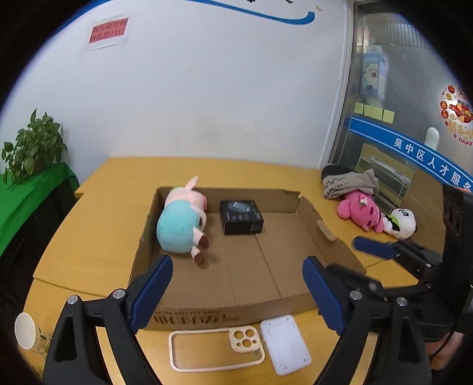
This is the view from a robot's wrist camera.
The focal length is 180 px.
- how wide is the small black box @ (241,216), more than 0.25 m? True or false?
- False
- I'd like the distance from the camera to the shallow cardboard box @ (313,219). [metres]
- Relative to the camera, the shallow cardboard box @ (313,219) sits at a depth of 0.501 m.
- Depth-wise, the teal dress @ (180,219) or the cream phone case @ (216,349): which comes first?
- Comparing the teal dress @ (180,219) with the cream phone case @ (216,349), the nearer to the camera is the cream phone case.
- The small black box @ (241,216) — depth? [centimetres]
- The small black box @ (241,216) is at a depth of 46.2 cm.
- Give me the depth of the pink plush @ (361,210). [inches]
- The pink plush @ (361,210) appears at a camera distance of 22.9 in.
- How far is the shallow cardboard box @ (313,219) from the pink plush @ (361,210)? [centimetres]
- The direct distance between the shallow cardboard box @ (313,219) and the pink plush @ (361,210) works out to 26.2 cm.
